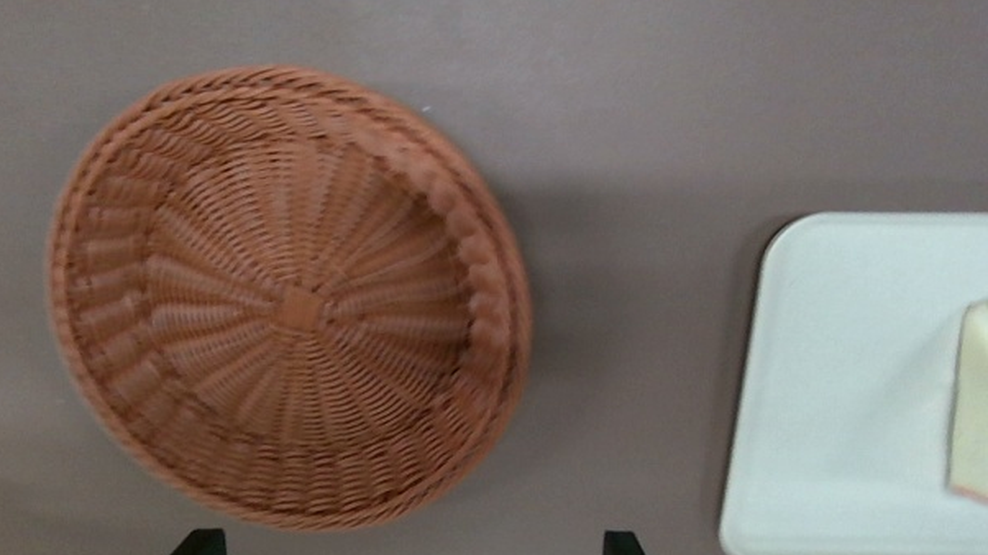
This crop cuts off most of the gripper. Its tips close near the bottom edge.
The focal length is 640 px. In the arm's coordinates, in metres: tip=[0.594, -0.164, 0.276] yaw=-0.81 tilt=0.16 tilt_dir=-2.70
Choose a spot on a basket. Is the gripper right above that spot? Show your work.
Basket: at (292, 302)
Spot straight below the gripper: (466, 290)
Offset right in the image ≈ -0.116 m
Offset up in the image ≈ -0.012 m
Image right, in the arm's axes = (cos(yaw), sin(yaw)) = (cos(-0.81), sin(-0.81)) = (0.689, -0.724)
Image up, in the arm's axes = (-sin(yaw), cos(yaw)) = (0.724, 0.689)
Move = offset right × image right + offset up × image up = -0.116 × (0.689, -0.724) + (-0.012) × (0.724, 0.689) = (-0.089, 0.076) m
Goal = tip + move = (0.594, -0.164) + (-0.089, 0.076) = (0.505, -0.088) m
Distance to move = √((-0.089)² + 0.076²) = 0.117 m
Lined up (within 0.02 m)? 0.117 ≥ 0.02, so no
